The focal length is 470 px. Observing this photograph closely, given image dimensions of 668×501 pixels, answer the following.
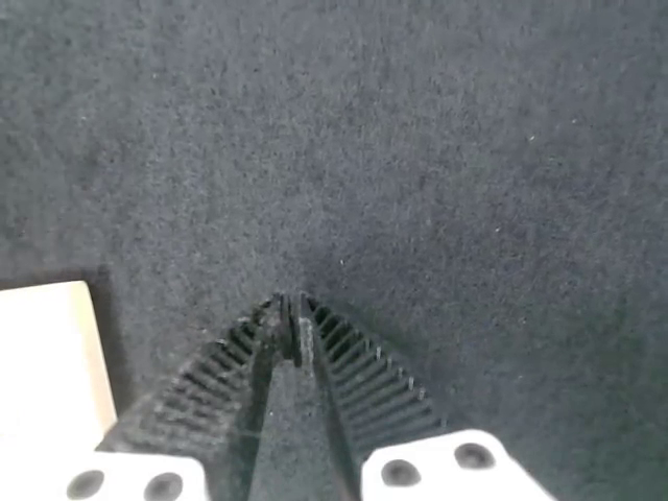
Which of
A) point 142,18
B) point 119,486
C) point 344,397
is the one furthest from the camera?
point 142,18

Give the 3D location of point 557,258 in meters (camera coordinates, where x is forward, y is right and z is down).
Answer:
(0.129, 0.062, 0.004)

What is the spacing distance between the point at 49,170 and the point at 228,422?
0.09 m

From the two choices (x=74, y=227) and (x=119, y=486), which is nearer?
(x=119, y=486)

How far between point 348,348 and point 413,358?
0.113 feet

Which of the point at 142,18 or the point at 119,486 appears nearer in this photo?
the point at 119,486

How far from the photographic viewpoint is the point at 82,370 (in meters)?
0.13

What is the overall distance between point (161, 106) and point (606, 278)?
12.8 centimetres

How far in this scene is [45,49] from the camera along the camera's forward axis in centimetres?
12.3

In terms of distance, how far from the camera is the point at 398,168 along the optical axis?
0.415ft

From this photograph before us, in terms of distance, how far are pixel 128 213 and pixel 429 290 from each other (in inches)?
3.32

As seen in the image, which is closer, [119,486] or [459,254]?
[119,486]

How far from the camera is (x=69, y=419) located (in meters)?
0.13

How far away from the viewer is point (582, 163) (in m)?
0.13

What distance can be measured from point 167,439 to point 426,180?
0.09 m

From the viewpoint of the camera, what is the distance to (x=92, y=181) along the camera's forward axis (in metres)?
0.13

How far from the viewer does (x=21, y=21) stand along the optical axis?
0.402ft

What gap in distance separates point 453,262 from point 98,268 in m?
0.10

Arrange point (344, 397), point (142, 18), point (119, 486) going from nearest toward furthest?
point (119, 486) → point (344, 397) → point (142, 18)

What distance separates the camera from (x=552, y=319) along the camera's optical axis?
13.1 cm

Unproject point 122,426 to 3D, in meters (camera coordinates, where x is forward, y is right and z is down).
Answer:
(0.084, -0.036, 0.032)

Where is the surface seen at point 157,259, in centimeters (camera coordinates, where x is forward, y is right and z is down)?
(13.0, -4.7, 0.4)

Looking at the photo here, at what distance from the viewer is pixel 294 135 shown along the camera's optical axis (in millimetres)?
125
